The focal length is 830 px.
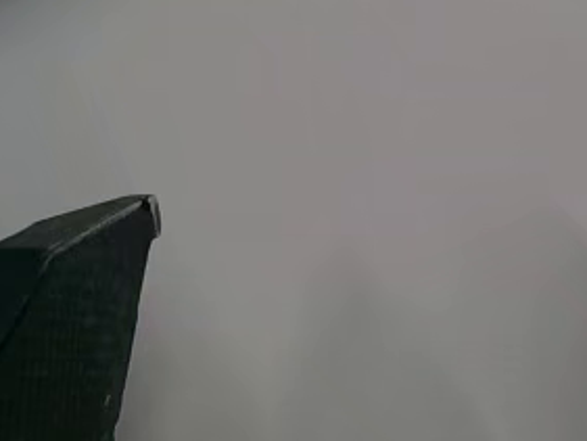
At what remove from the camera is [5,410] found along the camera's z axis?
67 millimetres

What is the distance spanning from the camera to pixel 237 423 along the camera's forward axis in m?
0.122

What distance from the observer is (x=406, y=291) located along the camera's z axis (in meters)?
0.131

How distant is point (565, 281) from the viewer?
0.129 m

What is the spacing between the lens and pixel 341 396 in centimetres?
12.3

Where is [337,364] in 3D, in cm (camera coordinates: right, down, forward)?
(0.7, 2.1, 12.6)

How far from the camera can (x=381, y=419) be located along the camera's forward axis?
0.122m

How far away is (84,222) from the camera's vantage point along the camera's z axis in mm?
89

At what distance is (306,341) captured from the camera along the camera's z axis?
12.8cm

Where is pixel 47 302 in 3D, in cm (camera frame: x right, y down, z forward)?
(-2.1, 0.7, 7.4)

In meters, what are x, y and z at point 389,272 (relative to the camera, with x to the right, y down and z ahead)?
(0.015, 0.008, 0.132)

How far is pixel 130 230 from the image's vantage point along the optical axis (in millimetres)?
96
